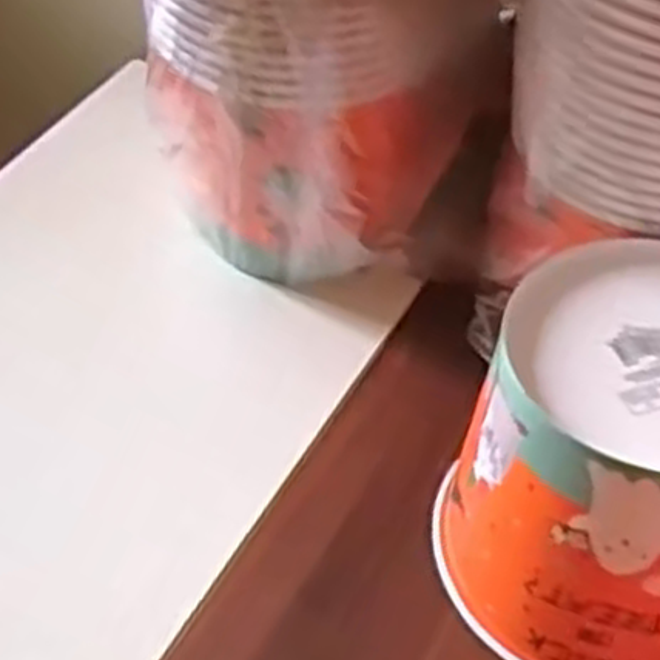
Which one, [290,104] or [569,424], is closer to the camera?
[569,424]

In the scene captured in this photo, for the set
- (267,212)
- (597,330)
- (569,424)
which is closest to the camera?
(569,424)

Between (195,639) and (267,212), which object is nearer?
(195,639)

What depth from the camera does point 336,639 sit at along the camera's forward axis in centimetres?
49.2

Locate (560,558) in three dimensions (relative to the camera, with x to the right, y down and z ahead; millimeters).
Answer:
(93, 92, 438)

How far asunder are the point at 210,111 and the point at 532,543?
0.29 meters

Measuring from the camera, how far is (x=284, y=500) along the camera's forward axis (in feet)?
1.80

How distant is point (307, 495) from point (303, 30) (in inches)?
8.70

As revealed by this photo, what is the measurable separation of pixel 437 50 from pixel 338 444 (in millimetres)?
210

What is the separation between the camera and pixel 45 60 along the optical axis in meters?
1.37

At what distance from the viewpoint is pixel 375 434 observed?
580mm

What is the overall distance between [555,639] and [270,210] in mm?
289

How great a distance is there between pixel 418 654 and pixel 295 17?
0.955 feet

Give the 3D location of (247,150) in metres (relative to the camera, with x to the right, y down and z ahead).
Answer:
(-0.043, -0.094, 0.596)

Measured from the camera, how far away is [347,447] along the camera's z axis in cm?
57.5

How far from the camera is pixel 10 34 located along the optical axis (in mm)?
1327

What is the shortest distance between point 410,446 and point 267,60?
203mm

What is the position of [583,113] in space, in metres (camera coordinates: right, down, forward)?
(0.105, -0.089, 0.466)

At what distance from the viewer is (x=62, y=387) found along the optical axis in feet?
2.09

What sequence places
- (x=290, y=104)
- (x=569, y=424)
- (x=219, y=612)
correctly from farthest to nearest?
(x=290, y=104) → (x=219, y=612) → (x=569, y=424)

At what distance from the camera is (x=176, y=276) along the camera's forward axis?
28.17 inches

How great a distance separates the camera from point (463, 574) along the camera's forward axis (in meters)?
0.50

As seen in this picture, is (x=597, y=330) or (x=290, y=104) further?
(x=290, y=104)
